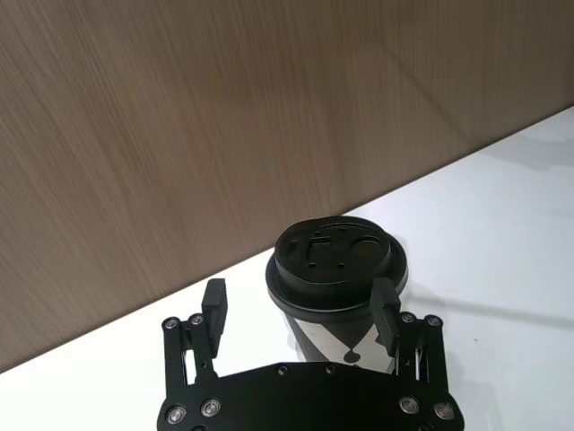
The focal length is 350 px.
Along the camera's viewing axis, the point at x=245, y=198 is 38.8 cm out.
Along the camera's viewing axis, the point at x=543, y=215 is 35.5 cm out.
Along the camera's viewing axis, the point at x=275, y=94 is 35.6 cm out.
Along the camera's viewing axis, the point at x=450, y=400 is 10.8 cm out.
Along the camera's viewing axis, the point at x=394, y=56 is 40.0 cm out.
Along the camera's viewing axis, the point at x=139, y=180 is 32.9 cm out.
